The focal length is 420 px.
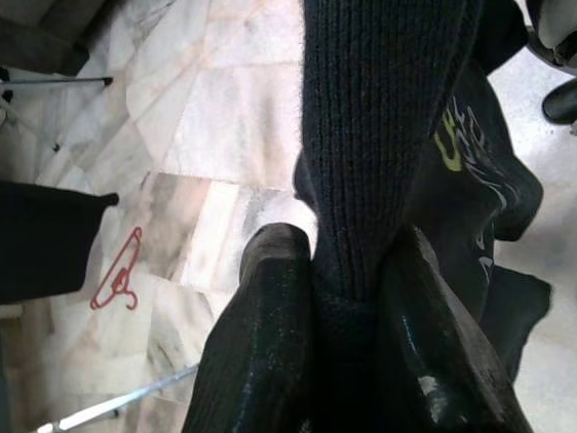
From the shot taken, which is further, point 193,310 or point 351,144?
point 193,310

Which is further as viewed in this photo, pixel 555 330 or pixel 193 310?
pixel 193 310

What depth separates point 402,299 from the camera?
6.1 centimetres

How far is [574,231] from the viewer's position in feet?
2.109

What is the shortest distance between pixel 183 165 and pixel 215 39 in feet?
1.203

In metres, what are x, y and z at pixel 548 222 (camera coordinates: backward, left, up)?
(-0.665, -0.432, -0.009)

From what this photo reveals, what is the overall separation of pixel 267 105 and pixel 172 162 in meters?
0.357

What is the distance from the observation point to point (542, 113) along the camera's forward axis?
0.695 m

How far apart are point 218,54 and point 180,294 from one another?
67.1 cm

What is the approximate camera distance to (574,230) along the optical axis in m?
0.643

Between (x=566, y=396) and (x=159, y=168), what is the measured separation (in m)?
1.106

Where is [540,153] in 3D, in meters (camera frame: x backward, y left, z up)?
(-0.687, -0.432, 0.108)

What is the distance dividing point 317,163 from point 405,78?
18 mm

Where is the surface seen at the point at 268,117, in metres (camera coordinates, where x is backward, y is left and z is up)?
(-1.019, 0.049, 0.245)

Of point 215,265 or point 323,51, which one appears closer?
point 323,51

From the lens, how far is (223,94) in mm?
1118

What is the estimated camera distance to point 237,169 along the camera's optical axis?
105.7cm

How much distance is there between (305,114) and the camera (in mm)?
65

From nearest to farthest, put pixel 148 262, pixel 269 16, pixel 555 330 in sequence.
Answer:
pixel 555 330, pixel 269 16, pixel 148 262

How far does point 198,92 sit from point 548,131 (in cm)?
87.9

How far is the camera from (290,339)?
0.186 feet

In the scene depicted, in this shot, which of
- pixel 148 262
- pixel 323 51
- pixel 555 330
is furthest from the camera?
pixel 148 262

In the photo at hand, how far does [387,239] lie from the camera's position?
0.068 meters
